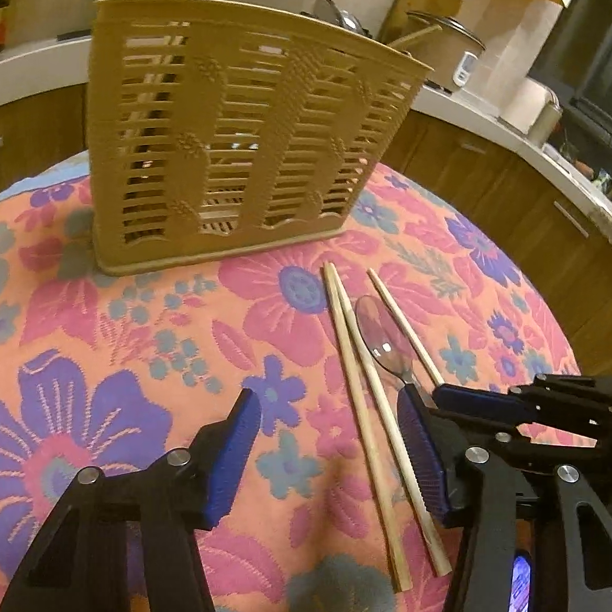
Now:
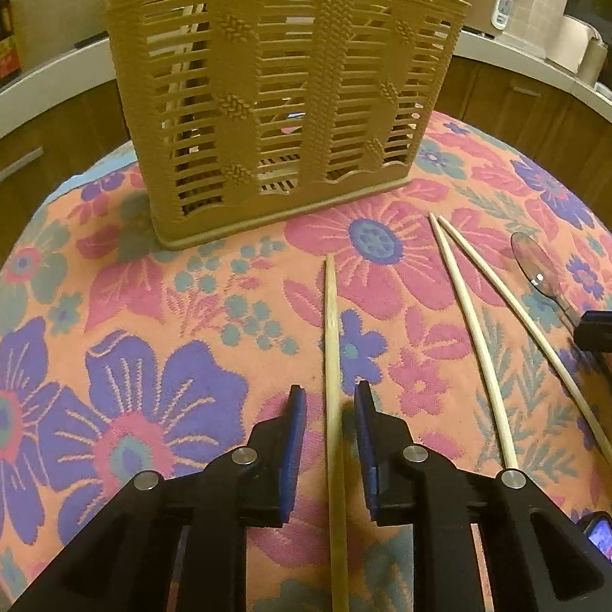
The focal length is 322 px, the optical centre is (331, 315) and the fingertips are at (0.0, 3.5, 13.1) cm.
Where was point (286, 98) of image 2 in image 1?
[239, 143]
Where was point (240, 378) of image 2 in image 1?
[165, 411]
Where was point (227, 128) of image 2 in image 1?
[179, 164]
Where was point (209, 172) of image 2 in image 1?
[155, 204]
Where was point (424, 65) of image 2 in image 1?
[375, 123]
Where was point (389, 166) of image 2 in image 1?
[325, 216]
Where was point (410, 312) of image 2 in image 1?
[329, 361]
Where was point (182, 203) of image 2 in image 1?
[125, 231]
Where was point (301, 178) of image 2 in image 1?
[241, 221]
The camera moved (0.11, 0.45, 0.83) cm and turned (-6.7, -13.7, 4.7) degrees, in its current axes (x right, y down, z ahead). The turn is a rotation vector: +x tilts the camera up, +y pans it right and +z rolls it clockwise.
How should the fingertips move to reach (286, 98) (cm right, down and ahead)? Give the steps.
Match in image 1: (239, 143)
Lens distortion: too large to triangulate
Depth by eye ≈ 12.3 cm
Right of the camera ≈ -2.1 cm
Down from the camera ≈ -10.0 cm
From the fingertips = (right, down, depth) − fingertips = (-2.1, -10.0, 12.3) − (0.0, 3.5, 13.1) = (-2.1, -13.5, -0.8) cm
Between the fingers? no
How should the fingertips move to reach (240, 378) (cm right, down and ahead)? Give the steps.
Match in image 1: (165, 411)
Lens distortion: too large to triangulate
Depth by eye ≈ 13.4 cm
Right of the camera ≈ -4.0 cm
Down from the camera ≈ 2.7 cm
From the fingertips = (right, down, depth) − fingertips = (-4.0, 2.7, 13.4) − (0.0, 3.5, 13.1) = (-4.0, -0.8, 0.3) cm
Between the fingers? maybe
